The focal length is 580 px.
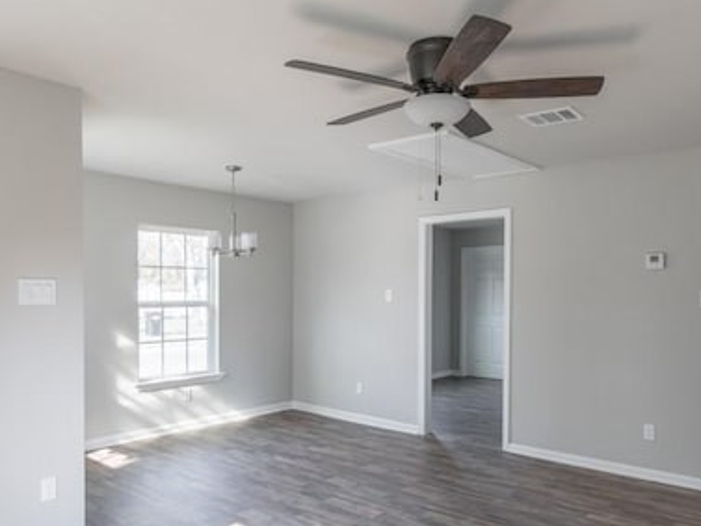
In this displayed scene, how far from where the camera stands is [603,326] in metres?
4.56

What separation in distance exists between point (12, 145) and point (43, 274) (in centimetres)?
64

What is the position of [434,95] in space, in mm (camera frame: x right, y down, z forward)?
(344, -678, 2412)

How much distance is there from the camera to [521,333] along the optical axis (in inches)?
196

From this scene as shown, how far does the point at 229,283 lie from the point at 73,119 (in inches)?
128

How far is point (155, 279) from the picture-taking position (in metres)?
5.69

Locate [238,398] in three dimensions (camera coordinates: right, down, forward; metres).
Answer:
(-1.22, 1.50, 6.27)

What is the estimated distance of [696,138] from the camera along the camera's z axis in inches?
156

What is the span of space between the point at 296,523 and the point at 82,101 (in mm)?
2732

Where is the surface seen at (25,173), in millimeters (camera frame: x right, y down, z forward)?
(-1617, -435, 2928)

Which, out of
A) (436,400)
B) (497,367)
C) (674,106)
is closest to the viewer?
(674,106)

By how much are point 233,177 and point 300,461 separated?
8.55 ft

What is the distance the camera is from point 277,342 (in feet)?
22.0

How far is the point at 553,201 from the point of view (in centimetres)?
486

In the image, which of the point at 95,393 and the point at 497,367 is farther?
the point at 497,367

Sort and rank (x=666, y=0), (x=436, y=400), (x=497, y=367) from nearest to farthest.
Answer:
1. (x=666, y=0)
2. (x=436, y=400)
3. (x=497, y=367)

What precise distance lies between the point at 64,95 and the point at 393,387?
3.98 metres

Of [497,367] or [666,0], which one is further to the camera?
[497,367]

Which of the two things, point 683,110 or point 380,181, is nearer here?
point 683,110

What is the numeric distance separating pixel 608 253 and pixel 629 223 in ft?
0.89

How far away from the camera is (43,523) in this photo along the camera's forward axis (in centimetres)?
289

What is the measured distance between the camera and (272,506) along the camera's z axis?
3.68 m

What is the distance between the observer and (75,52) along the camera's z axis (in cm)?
270
